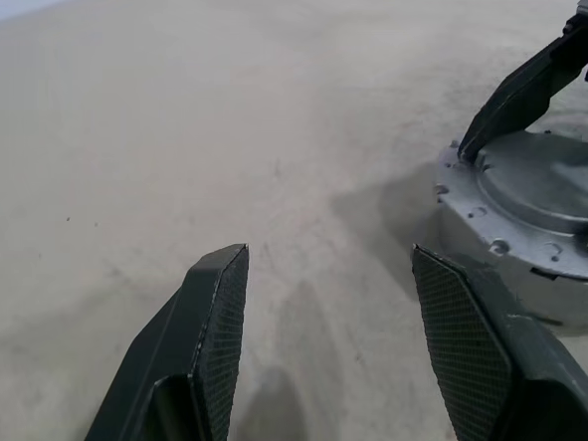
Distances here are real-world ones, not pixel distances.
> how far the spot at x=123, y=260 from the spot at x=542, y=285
It comes to 0.174 meters.
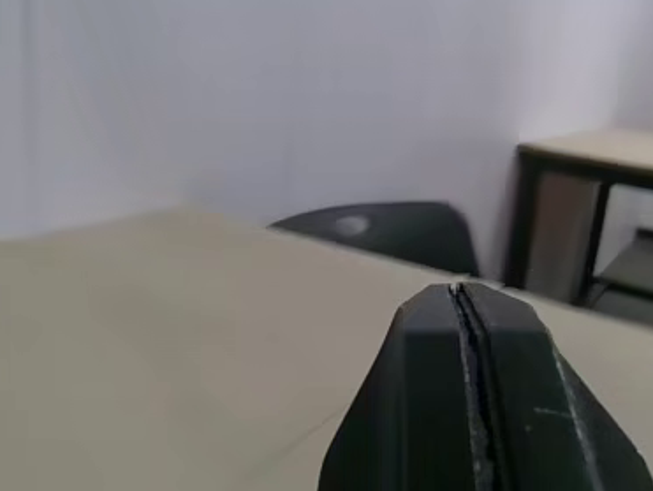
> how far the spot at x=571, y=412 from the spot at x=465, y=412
It comes to 0.011 meters.
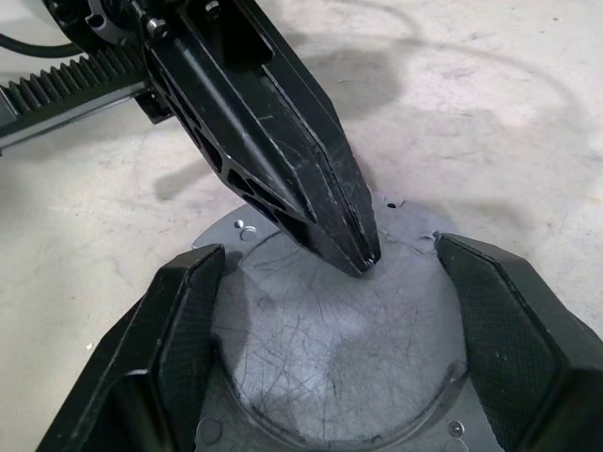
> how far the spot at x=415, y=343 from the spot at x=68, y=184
It comes to 0.150 meters.
